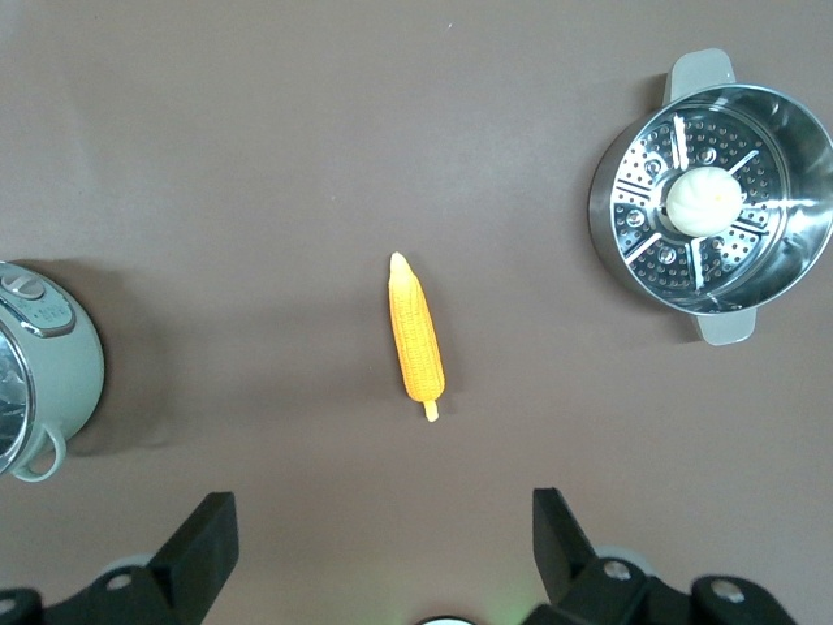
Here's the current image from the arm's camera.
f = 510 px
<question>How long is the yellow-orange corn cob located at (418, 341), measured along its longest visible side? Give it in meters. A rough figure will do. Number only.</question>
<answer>0.21</answer>
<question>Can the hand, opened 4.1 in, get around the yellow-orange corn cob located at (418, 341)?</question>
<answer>yes</answer>
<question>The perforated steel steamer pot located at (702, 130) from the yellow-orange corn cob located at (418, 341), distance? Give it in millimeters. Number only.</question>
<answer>407</answer>
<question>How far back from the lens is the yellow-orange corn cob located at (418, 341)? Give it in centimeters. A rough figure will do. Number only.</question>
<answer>58</answer>
